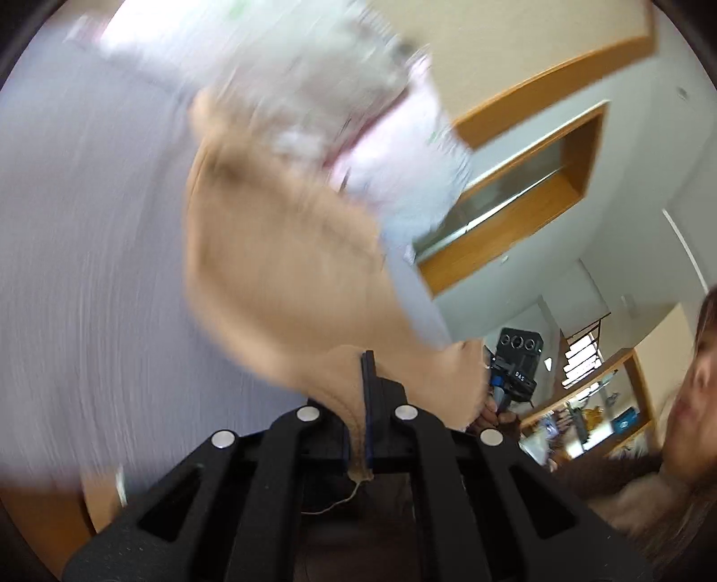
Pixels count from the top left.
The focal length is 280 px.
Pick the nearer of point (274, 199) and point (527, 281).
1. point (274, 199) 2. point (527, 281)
1
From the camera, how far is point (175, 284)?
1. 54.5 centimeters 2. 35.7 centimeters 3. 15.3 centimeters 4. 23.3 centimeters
3
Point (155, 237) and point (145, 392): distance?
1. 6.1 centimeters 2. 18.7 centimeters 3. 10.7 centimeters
3
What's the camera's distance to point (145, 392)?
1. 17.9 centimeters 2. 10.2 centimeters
2
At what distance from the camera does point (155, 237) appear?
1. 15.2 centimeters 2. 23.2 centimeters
1
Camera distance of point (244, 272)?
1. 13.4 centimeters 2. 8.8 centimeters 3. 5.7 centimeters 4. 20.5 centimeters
4
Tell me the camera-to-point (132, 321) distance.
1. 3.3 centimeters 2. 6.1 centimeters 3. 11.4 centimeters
3
